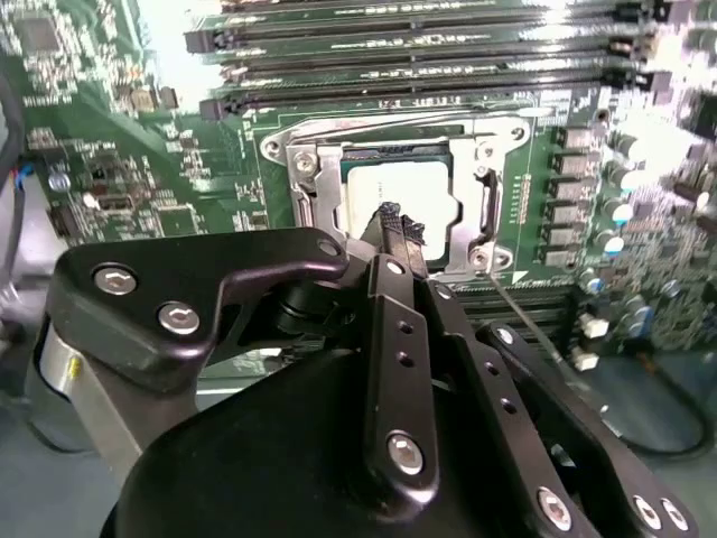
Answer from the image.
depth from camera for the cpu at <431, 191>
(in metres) about 0.173 metres
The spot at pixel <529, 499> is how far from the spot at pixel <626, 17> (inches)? about 6.2 inches
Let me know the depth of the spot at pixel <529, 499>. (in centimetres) about 6.4 centimetres
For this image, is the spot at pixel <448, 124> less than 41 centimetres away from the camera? yes
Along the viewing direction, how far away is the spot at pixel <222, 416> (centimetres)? about 6.4 centimetres
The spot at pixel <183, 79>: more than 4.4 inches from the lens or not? yes
